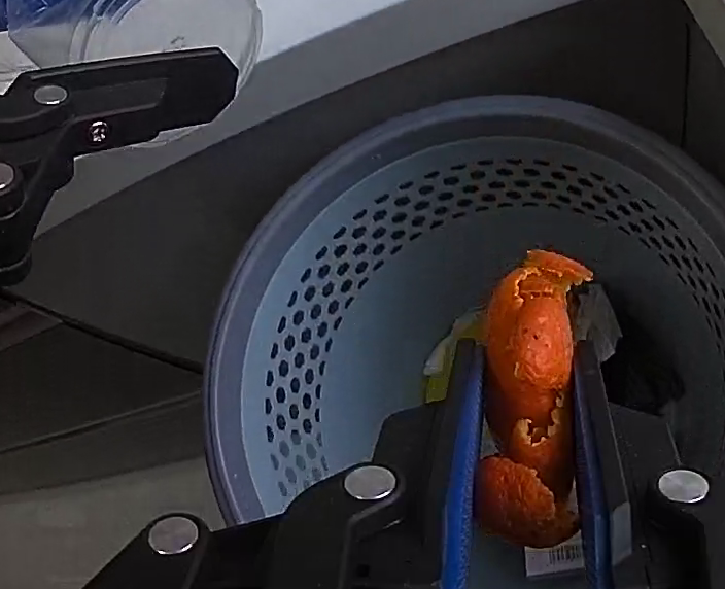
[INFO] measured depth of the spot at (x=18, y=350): 21.5 inches
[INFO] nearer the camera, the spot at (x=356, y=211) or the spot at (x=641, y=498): the spot at (x=641, y=498)
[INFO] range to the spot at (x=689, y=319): 12.5 inches
